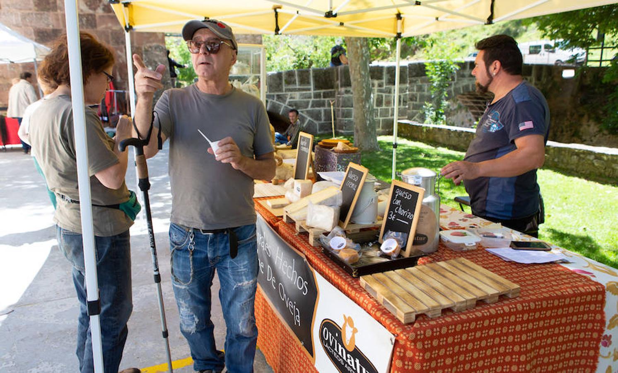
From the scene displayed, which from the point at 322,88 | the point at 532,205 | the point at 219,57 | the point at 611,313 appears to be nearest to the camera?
the point at 611,313

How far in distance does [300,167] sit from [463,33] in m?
45.1

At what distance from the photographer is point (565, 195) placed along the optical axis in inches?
252

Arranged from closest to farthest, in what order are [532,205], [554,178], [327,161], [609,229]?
[532,205], [327,161], [609,229], [554,178]

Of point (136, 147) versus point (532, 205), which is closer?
point (136, 147)

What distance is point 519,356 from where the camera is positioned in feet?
5.14

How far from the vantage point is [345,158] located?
10.1ft

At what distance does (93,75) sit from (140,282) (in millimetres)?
2424

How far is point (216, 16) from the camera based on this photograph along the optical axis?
4.85m

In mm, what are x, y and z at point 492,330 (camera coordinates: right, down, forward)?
(635, 499, 1482)

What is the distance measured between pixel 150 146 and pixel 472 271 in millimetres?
1530

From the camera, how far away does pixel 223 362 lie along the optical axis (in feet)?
8.11

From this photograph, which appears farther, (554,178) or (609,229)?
(554,178)

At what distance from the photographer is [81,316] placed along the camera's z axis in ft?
7.30

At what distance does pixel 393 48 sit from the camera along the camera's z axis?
2156 cm

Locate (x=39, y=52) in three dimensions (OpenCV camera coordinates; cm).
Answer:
(-607, -300, 962)

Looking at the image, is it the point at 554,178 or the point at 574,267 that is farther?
the point at 554,178

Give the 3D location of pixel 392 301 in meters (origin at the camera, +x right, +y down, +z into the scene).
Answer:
(0.28, 0.39, 1.45)

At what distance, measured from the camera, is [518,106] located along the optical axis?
242cm

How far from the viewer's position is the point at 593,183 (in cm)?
710

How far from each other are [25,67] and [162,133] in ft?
42.6

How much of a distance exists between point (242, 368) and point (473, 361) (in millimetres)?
1337

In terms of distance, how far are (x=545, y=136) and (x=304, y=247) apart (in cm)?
164
